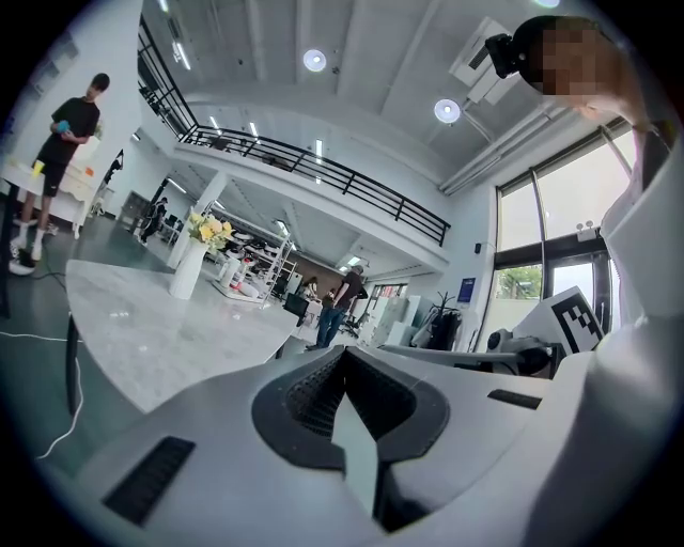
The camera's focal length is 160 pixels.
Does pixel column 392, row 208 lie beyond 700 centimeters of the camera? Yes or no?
no
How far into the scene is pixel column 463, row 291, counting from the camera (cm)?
Estimated at 258.0 centimeters.
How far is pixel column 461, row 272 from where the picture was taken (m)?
It's about 2.818 meters away.
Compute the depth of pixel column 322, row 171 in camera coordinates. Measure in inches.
Maybe 138.2 inches.
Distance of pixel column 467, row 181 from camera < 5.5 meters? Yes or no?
yes
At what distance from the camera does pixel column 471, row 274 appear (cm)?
About 252.7 centimeters.
